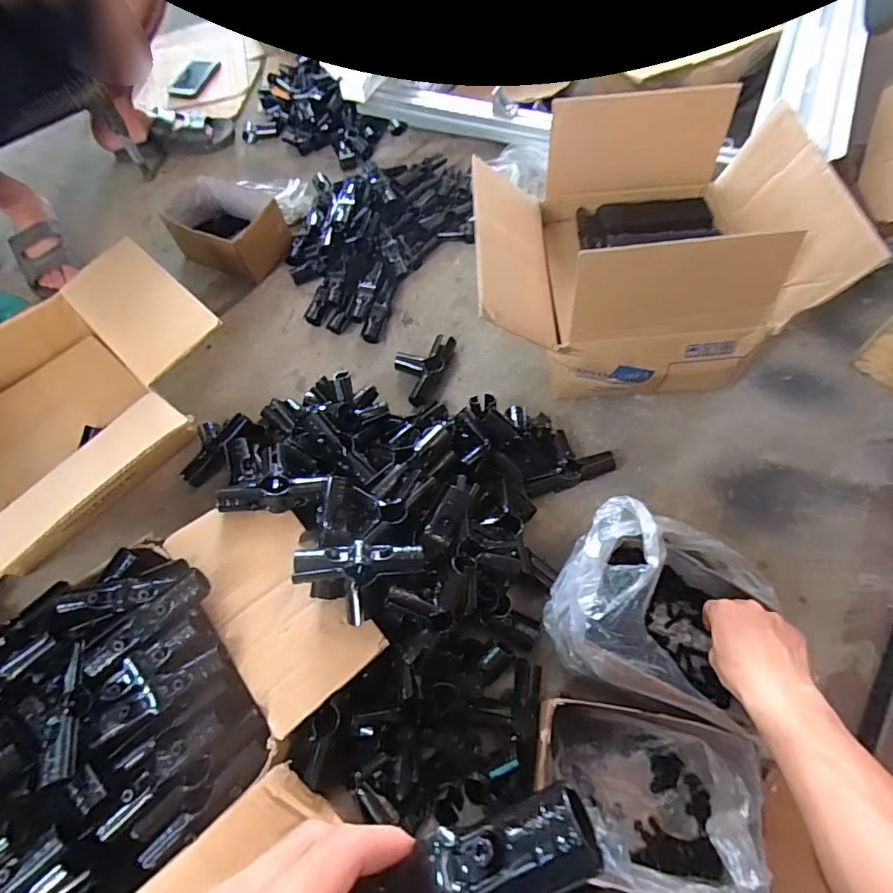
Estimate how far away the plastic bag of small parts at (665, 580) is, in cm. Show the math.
Opposite edges: (579, 538), (777, 609)
Actual size parallel to the image plane ≈ 24.4 cm
Size in pixels = √((777 - 579)² + (609 - 538)²) = 210 px
Focal length ≈ 490 px
Depth = focal length × actual size / size in pixels = 490 × 24.4 / 210 = 56.9 cm
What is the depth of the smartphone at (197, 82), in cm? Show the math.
Opposite edges: (210, 60), (178, 98)
Actual size parallel to the image plane ≈ 13.2 cm
Size in pixels = √((210 - 178)² + (98 - 60)²) = 50 px
Depth = focal length × actual size / size in pixels = 490 × 13.2 / 50 = 129.4 cm
